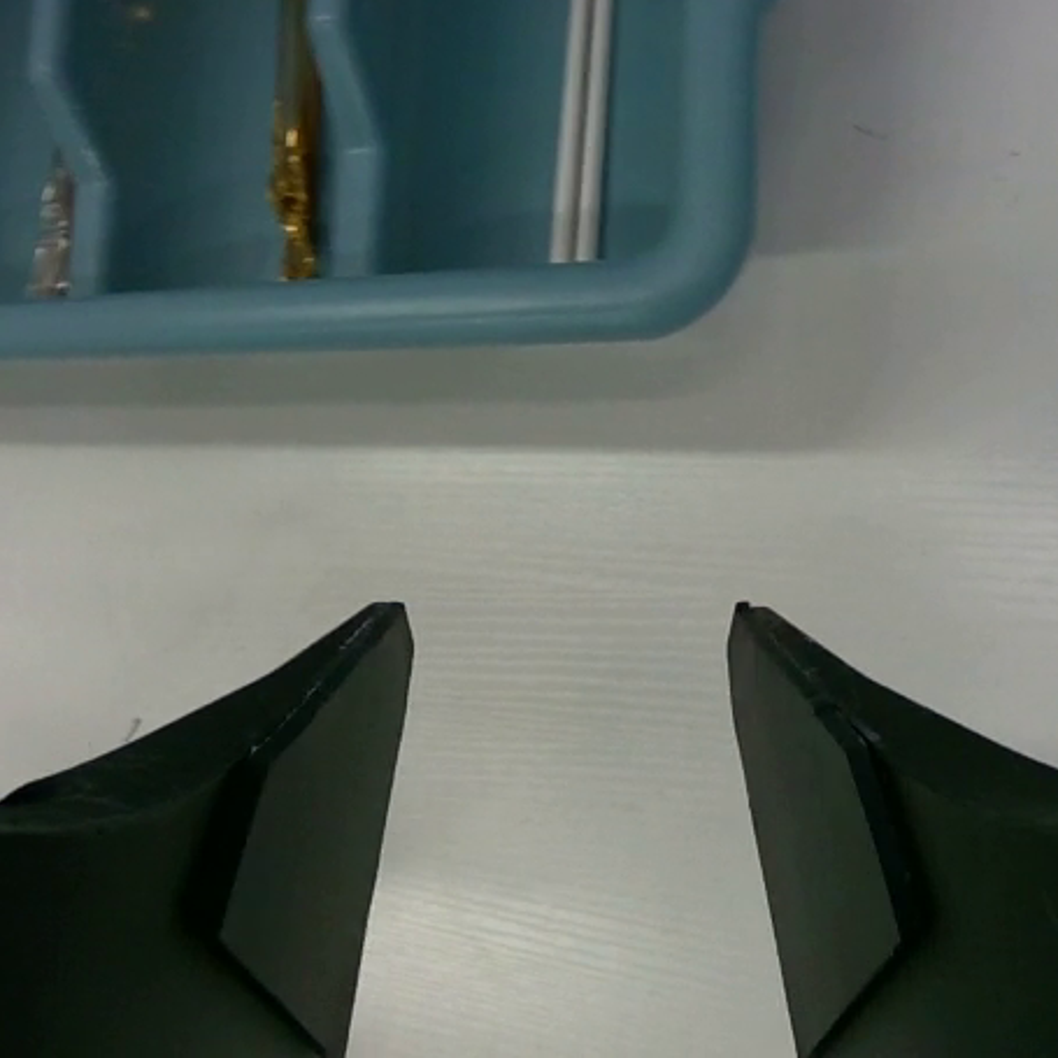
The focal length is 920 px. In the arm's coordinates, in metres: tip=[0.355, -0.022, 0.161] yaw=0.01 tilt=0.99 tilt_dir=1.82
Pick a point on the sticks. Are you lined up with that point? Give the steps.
Sticks: at (582, 129)
Going straight down, the gripper lands at: (738, 605)
Offset right in the picture ≈ -0.050 m
Offset up in the picture ≈ 0.169 m
Picture right, in the arm's axes = (cos(yaw), sin(yaw)) = (cos(0.01), sin(0.01)) = (1.000, 0.010)
Picture up, in the arm's axes = (-sin(yaw), cos(yaw)) = (-0.010, 1.000)
Move = offset right × picture right + offset up × picture up = -0.050 × (1.000, 0.010) + 0.169 × (-0.010, 1.000) = (-0.052, 0.169) m
Target = tip + move = (0.355, -0.022) + (-0.052, 0.169) = (0.303, 0.147) m
Length of the move = √((-0.052)² + 0.169²) = 0.177 m
Lined up (within 0.02 m)? 0.177 ≥ 0.02, so no
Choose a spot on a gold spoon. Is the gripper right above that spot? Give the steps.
Gold spoon: at (294, 152)
Going straight down, the gripper lands at: (738, 605)
Offset right in the picture ≈ -0.167 m
Offset up in the picture ≈ 0.177 m
Picture right, in the arm's axes = (cos(yaw), sin(yaw)) = (cos(0.01), sin(0.01)) = (1.000, 0.010)
Picture up, in the arm's axes = (-sin(yaw), cos(yaw)) = (-0.010, 1.000)
Move = offset right × picture right + offset up × picture up = -0.167 × (1.000, 0.010) + 0.177 × (-0.010, 1.000) = (-0.169, 0.175) m
Target = tip + move = (0.355, -0.022) + (-0.169, 0.175) = (0.186, 0.153) m
Length of the move = √((-0.169)² + 0.175²) = 0.243 m
Lined up (within 0.02 m)? 0.243 ≥ 0.02, so no
